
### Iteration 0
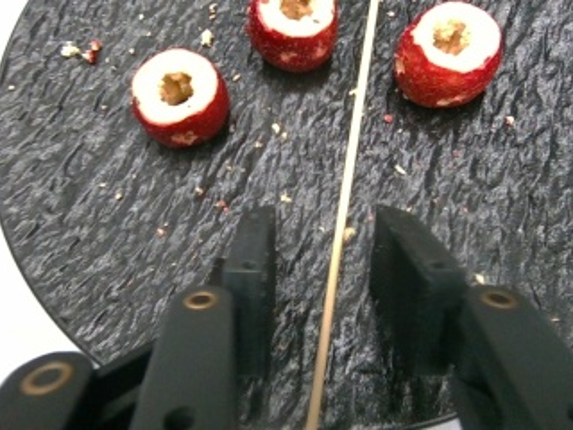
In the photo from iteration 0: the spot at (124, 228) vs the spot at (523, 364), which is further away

The spot at (124, 228) is farther.


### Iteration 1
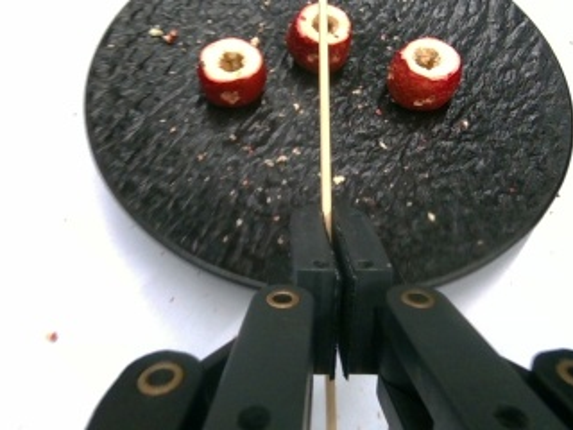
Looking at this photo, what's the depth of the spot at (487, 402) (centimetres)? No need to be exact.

5 cm.

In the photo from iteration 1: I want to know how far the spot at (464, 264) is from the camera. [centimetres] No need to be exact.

About 13 cm from the camera.

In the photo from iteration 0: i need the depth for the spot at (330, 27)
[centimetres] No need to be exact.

Somewhere near 12 cm.


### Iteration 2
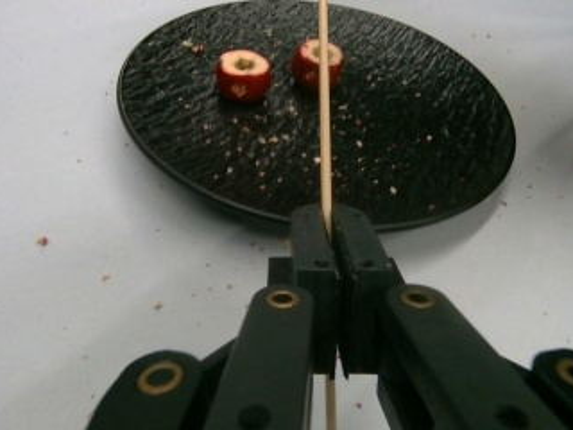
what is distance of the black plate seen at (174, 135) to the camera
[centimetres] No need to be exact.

The black plate seen at (174, 135) sits about 18 cm away.


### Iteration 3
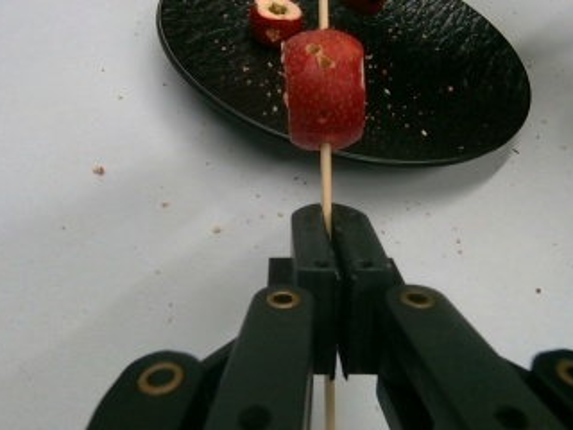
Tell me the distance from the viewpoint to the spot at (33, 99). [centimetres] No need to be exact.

The camera is 18 cm from the spot at (33, 99).

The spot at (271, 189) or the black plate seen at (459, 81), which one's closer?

The spot at (271, 189) is nearer.

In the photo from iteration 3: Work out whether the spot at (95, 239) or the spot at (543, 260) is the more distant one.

The more distant is the spot at (543, 260).

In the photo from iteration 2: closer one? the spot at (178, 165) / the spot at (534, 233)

the spot at (178, 165)

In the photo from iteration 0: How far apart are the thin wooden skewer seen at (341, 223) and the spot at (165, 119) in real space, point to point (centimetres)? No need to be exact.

6 cm or so.

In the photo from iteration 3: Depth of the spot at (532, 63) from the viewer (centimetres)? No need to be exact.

28 cm or so.

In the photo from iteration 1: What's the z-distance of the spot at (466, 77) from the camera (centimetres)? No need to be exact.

The spot at (466, 77) sits about 18 cm away.

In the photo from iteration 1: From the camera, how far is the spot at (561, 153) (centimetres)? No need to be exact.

The spot at (561, 153) sits about 15 cm away.

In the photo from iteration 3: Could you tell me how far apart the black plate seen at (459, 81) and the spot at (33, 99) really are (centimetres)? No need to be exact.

Straight line: 22 cm.

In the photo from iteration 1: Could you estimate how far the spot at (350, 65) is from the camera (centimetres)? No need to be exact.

I'd estimate 19 cm.

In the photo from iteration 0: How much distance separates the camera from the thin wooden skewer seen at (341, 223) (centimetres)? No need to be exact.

Maybe 12 cm.

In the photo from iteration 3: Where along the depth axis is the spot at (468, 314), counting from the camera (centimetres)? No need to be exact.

It's roughly 15 cm from the lens.

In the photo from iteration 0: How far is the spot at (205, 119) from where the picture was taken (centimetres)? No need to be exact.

Its depth is about 12 cm.

